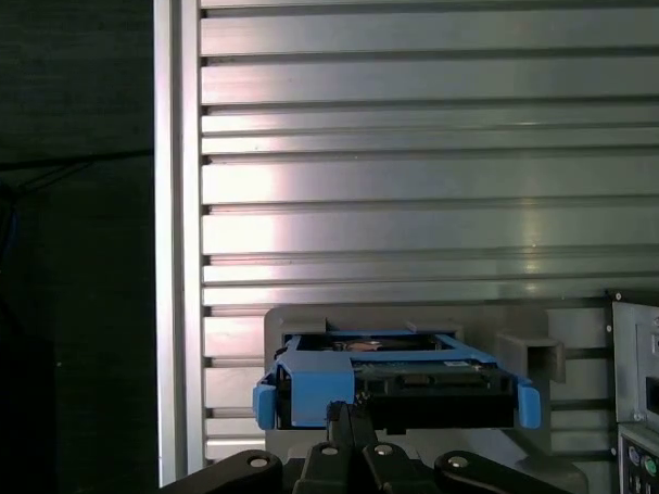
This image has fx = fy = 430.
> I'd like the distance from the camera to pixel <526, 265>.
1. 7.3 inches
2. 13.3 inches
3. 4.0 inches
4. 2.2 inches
2.
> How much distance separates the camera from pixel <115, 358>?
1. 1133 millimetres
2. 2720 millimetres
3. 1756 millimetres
1.
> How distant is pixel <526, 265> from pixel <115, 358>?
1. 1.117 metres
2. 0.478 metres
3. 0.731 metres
1.
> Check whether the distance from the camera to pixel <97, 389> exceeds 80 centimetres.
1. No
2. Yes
2.
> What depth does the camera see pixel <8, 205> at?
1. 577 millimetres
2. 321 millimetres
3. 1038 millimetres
3.
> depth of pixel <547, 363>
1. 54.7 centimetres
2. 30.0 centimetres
2.
